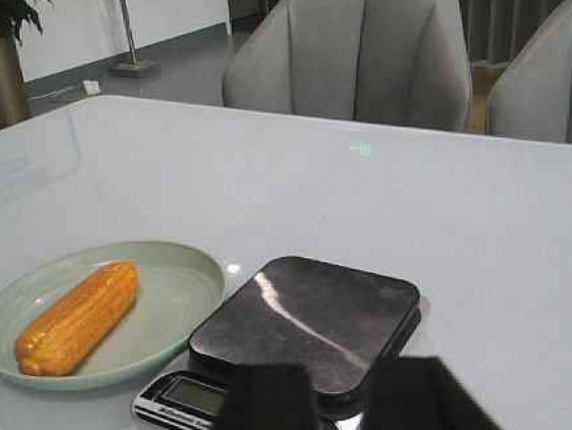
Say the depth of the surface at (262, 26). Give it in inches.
~51.1in
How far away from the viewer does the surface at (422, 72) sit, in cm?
~116.0cm
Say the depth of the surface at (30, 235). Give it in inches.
~28.5in
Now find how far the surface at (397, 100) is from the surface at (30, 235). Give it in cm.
~74.2cm
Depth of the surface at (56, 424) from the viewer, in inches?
~17.9in
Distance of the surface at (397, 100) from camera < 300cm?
yep
